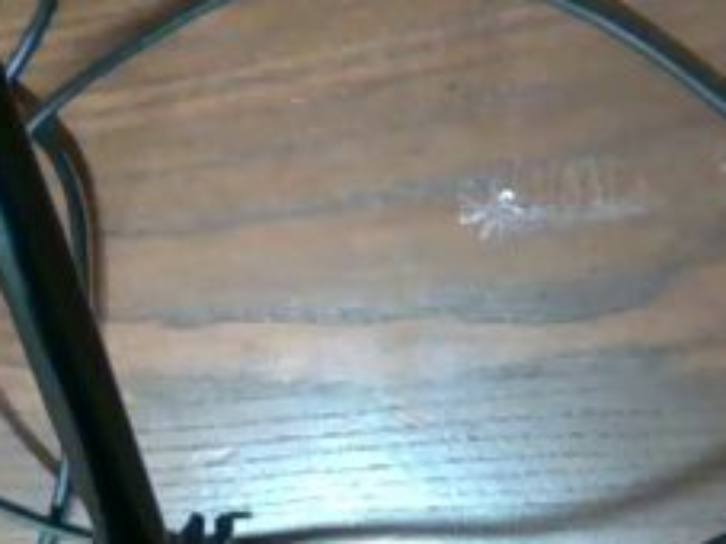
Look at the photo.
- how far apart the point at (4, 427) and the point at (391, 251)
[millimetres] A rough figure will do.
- about 132 millimeters
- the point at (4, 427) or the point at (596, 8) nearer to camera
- the point at (596, 8)
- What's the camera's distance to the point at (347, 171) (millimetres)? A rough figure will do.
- about 272 millimeters
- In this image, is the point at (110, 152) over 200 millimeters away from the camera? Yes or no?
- yes
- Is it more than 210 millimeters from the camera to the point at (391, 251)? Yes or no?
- yes
